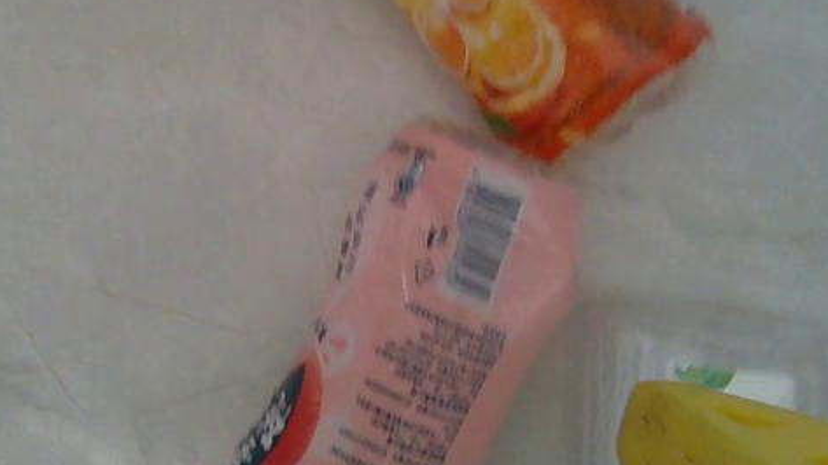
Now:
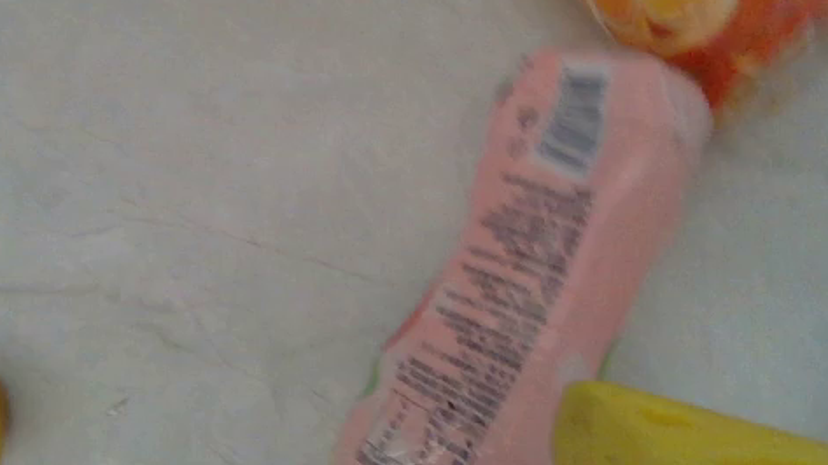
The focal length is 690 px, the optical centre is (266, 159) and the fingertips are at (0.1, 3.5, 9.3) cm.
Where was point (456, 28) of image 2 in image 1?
[298, 47]
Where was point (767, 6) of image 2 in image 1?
[592, 77]
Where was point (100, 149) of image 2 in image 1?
out of view
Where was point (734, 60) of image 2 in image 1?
[559, 129]
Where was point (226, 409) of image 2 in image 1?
out of view
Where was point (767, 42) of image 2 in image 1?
[591, 115]
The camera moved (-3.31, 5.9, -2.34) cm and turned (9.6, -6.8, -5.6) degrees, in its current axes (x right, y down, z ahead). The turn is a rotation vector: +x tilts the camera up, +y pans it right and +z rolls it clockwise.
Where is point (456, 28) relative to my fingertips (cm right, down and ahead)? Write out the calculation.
Same point in image 1: (298, 47)
Lens distortion: small
With the camera's turn undone = (298, 47) rotated by (-9.6, 6.8, 5.6) degrees = (385, 170)
Disparity in y = 170 − 28 = 142 px
Pixels from centre = 170 − 159 = 11 px
Depth = (focal length × move down − pixels from centre × move ahead) / disparity = (690 × 5.9 − 11 × (-2.34)) / 142 = (4071 − (-25.74)) / 142 = 4096.74 / 142 = 28.9 cm
Right of the camera = (x − centre x) × depth / focal length = (456 − 266) × 28.9 / 690 = 8.0 cm
Down from the camera = (y − centre y) × depth / focal length = (28 − 159) × 28.9 / 690 = -5.5 cm
Offset = (right, down, depth) − fingertips = (8.0, -5.5, 28.9) − (0.1, 3.5, 9.3) = (7.9, -9.0, 19.6) cm
Between the fingers? no
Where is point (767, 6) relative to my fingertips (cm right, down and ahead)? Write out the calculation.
Same point in image 1: (592, 77)
Lens distortion: small
With the camera's turn undone = (592, 77) rotated by (-9.6, 6.8, 5.6) degrees = (699, 230)
Disparity in y = 230 − 6 = 224 px
Pixels from centre = 230 − 159 = 71 px
Depth = (focal length × move down − pixels from centre × move ahead) / disparity = (690 × 5.9 − 71 × (-2.34)) / 224 = (4071 − (-166.14)) / 224 = 4237.14 / 224 = 18.9 cm
Right of the camera ≈ 13.9 cm
Down from the camera ≈ -4.3 cm
Offset = (right, down, depth) − fingertips = (13.9, -4.3, 18.9) − (0.1, 3.5, 9.3) = (13.8, -7.8, 9.6) cm
Between the fingers? no
